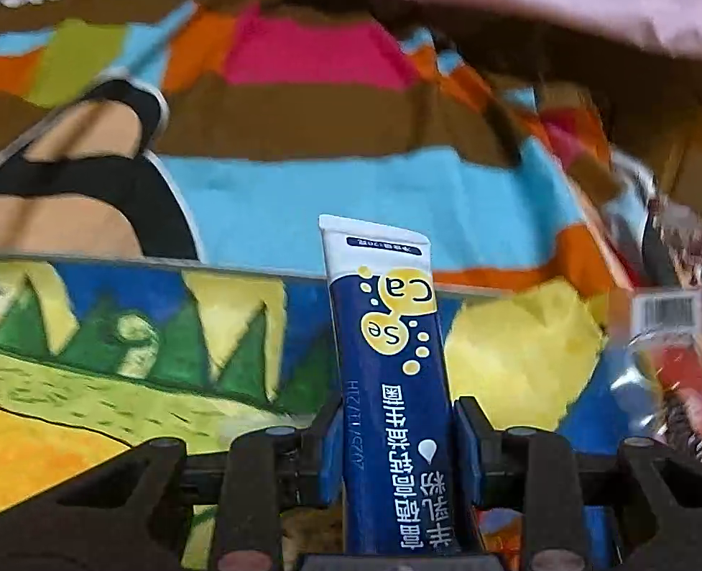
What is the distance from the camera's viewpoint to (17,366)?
236mm

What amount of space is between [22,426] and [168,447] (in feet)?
0.573

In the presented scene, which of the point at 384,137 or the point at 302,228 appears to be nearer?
the point at 302,228

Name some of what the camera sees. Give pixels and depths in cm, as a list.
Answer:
- colourful patchwork blanket (284,213): 32.0 cm
- dark blue sachet (395,393): 14.0 cm
- box (111,357): 25.2 cm

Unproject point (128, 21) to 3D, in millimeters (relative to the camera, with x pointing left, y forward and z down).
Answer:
(176, 349, -200)

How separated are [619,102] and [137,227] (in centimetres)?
56.9

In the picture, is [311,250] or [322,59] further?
[322,59]

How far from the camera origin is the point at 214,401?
0.811 ft

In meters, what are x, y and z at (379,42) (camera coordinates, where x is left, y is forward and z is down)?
(-0.020, 0.401, -0.198)

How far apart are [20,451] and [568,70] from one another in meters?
0.683

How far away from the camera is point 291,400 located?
25.8 centimetres

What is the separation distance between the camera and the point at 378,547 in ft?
0.381

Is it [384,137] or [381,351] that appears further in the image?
[384,137]

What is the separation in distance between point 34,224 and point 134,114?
100 millimetres

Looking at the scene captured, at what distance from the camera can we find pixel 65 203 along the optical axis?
0.939ft

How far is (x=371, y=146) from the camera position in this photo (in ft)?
1.141

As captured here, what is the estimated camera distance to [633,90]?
550 millimetres

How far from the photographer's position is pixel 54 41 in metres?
0.326
